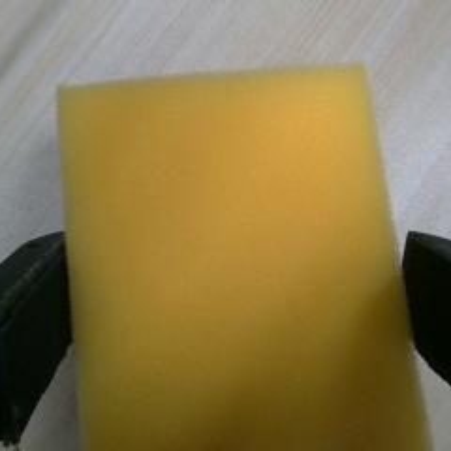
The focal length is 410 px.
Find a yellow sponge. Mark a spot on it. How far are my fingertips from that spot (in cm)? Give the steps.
Where the fingertips would meet: at (237, 252), depth ≈ 11.4 cm
Yellow sponge: at (243, 339), depth ≈ 7.5 cm
Forward = object depth − fingertip depth = 7.5 − 11.4 = -3.9 cm
Right of the fingertips ≈ -0.2 cm
Down from the fingertips ≈ 1.3 cm
Distance = √(forward² + right² + down²) = √((-3.9)² + (-0.2)² + 1.3²) = 4.1 cm
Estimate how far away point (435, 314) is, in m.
0.083
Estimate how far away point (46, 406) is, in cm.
10.8
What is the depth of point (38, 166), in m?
0.115
